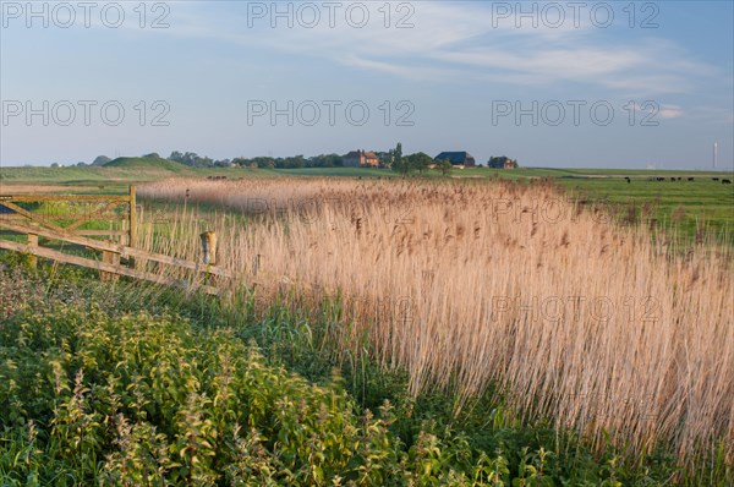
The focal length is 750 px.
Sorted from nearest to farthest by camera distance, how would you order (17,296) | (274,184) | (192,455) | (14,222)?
(192,455)
(17,296)
(14,222)
(274,184)

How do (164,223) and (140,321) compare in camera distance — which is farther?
(164,223)

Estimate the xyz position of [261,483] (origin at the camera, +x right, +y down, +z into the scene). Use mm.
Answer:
(-575, 1307, 4055)

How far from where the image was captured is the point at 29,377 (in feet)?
17.4

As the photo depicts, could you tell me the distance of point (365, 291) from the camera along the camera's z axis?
8.23 metres

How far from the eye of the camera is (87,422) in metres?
4.39

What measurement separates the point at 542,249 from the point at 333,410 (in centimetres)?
524

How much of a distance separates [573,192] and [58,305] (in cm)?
1304

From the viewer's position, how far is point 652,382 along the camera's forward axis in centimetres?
589

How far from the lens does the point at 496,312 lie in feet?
23.0

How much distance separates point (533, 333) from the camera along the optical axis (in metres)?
6.70

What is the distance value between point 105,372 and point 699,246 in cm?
678

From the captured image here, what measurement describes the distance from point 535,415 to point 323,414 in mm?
2410

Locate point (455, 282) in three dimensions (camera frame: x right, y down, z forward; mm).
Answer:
(903, 392, 7594)

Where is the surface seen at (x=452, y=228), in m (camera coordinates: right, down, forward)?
(1.24, -0.22, 10.84)

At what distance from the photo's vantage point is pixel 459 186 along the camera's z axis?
785 inches

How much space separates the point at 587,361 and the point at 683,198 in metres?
31.3

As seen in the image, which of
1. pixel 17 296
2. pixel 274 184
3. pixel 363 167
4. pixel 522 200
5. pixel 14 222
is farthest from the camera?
pixel 363 167

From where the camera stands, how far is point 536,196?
54.7 ft

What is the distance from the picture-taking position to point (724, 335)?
6.81 m

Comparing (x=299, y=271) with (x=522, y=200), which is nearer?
(x=299, y=271)

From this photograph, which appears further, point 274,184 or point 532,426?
point 274,184

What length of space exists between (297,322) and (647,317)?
3.52 meters
